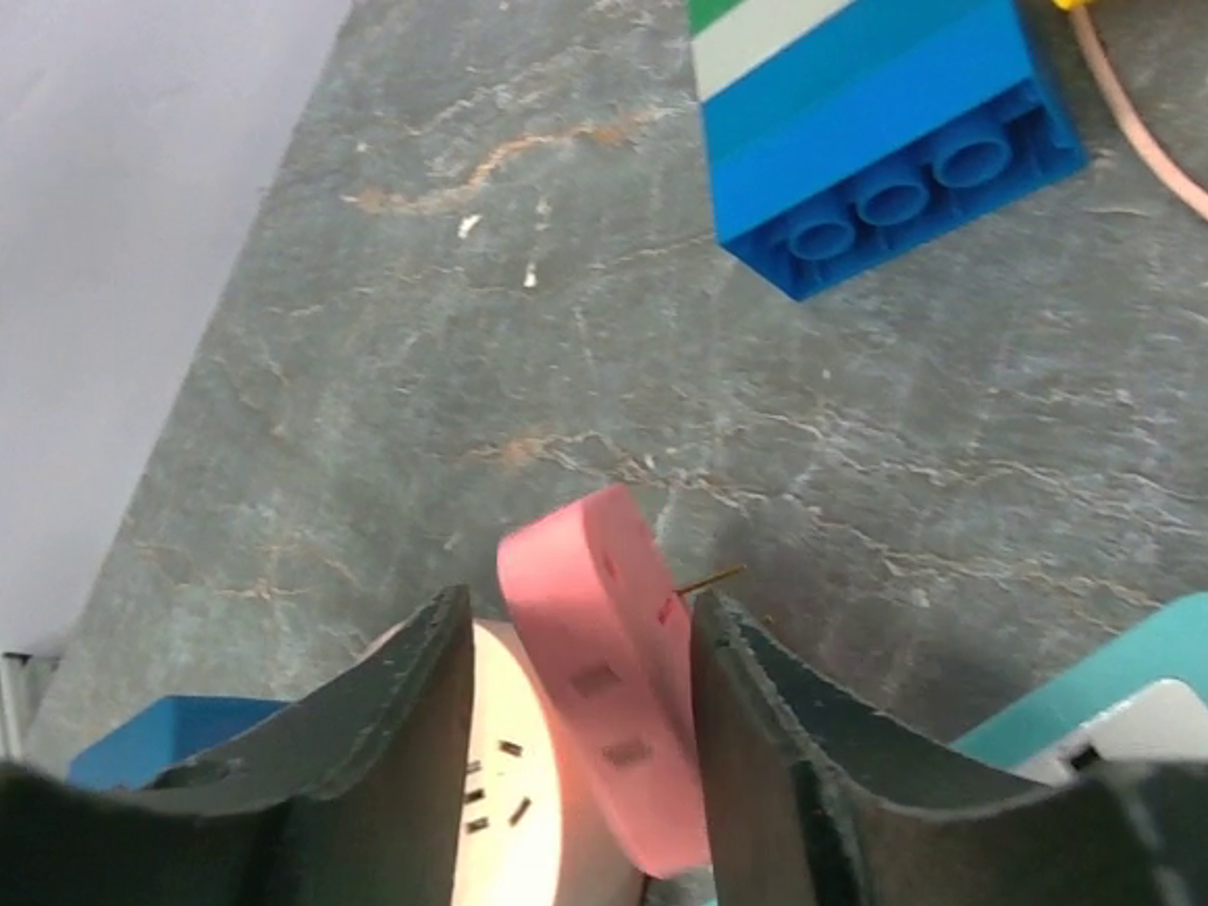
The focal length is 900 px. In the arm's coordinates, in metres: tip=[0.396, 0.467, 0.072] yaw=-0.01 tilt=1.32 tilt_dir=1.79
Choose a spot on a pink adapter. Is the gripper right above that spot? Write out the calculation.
Pink adapter: pixel (599, 614)
Spot straight below the gripper: (582, 602)
Offset right in the picture: about 0.007 m
Offset up in the picture: about -0.004 m
Picture right, in the arm's axes = (cos(yaw), sin(yaw)) = (cos(-0.01), sin(-0.01)) = (1.000, -0.010)
Picture up, in the arm's axes = (-sin(yaw), cos(yaw)) = (0.010, 1.000)
Move = offset right * picture right + offset up * picture up = 0.007 * (1.000, -0.010) + (-0.004) * (0.010, 1.000) = (0.007, -0.004) m
New position = tip + move = (0.396, 0.467) + (0.007, -0.004) = (0.403, 0.463) m
Length of the move = sqrt(0.007^2 + (-0.004)^2) = 0.008 m
Lined up (within 0.02 m)? 0.008 < 0.02, so yes
